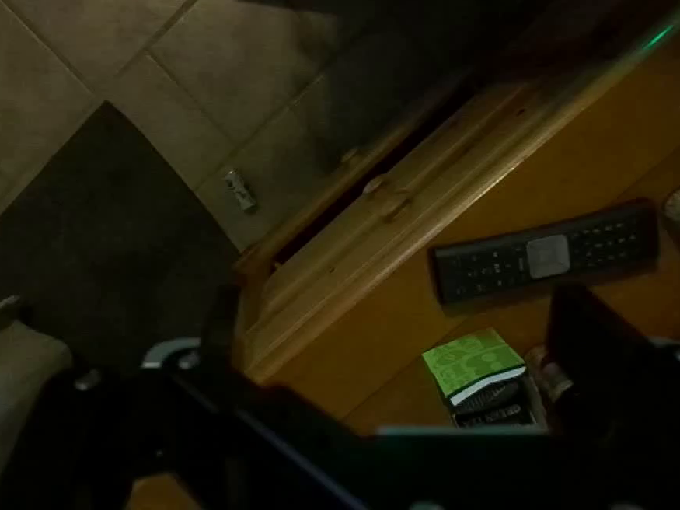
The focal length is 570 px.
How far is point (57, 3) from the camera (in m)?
1.271
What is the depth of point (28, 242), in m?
1.421
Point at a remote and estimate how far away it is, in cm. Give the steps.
Pixel: (603, 240)
Opposite edges: (434, 280), (657, 226)
Span in the image = √((657 - 434)² + (280 - 226)²) = 229 px
Real span ≈ 18.9 cm
Depth = focal length · real span / span in the image = 570 · 18.9 / 229 = 47.0 cm
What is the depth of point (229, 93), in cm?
131.8
